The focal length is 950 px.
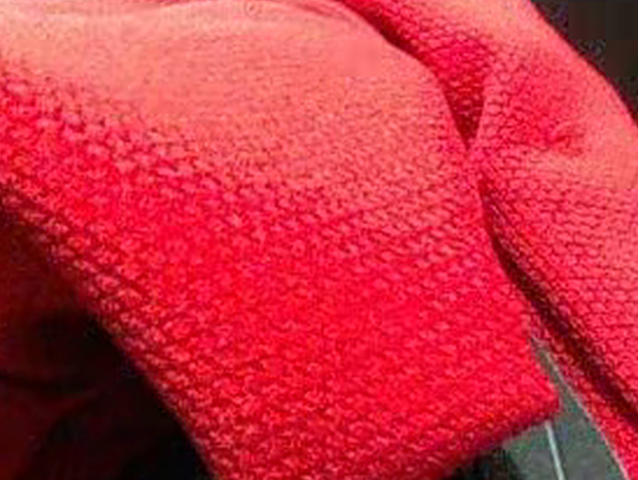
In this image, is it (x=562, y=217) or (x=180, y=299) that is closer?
(x=180, y=299)

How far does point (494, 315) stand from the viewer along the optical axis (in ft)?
0.212

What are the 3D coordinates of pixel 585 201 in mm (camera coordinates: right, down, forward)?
(24, -4, 88)

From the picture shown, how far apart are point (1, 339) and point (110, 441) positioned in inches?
0.72

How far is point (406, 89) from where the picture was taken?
0.071 metres

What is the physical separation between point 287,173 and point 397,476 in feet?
0.064

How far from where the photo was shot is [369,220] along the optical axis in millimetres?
61

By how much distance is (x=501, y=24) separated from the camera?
0.302 ft

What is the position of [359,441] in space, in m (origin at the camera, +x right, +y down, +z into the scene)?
(0.002, 0.012, 0.058)

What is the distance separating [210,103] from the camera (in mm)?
60

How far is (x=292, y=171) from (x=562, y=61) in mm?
47

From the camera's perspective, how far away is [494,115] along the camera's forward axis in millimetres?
87

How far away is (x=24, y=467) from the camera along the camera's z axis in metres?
0.080

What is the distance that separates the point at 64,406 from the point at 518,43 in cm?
5.2

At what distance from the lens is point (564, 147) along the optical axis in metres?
0.091

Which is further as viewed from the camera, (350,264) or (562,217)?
(562,217)

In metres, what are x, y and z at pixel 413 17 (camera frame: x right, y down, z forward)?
(0.009, -0.022, 0.093)

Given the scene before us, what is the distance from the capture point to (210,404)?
5.7cm

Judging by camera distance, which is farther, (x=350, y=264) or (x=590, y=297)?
(x=590, y=297)
